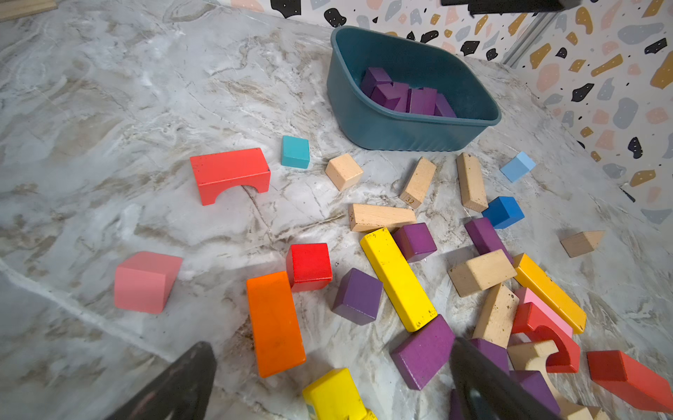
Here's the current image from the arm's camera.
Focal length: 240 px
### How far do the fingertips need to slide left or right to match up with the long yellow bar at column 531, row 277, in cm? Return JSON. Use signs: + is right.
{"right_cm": 22.6}

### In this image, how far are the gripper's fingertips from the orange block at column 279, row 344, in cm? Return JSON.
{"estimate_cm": 6.6}

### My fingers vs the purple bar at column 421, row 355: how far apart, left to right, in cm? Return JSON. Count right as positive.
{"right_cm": 7.1}

